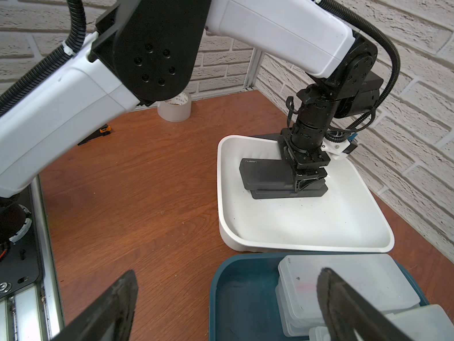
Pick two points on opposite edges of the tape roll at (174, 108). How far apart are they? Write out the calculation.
Real span: about 9.6 cm
Edges: (159, 116), (191, 102)
Span in the image = sqrt((191 - 159)^2 + (116 - 102)^2) = 35 px
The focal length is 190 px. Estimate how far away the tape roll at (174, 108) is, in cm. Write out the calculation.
Distance from the camera = focal length * real span / span in the image = 190 * 9.6 / 35 = 52.1 cm
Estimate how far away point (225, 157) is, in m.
0.461
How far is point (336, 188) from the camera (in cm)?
51.4
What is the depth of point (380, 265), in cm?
30.1
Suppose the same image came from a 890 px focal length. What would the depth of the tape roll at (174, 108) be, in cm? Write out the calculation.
Distance from the camera = focal length * real span / span in the image = 890 * 9.6 / 35 = 244.1 cm
